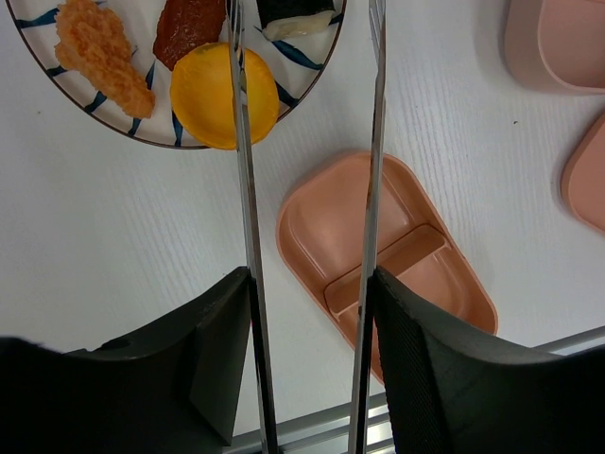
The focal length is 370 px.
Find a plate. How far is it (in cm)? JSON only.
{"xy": [297, 61], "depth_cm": 24.2}
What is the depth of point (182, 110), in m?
0.214
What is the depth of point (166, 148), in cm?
24.5
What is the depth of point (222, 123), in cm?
22.2
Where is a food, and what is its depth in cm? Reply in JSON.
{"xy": [190, 24], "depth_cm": 21.8}
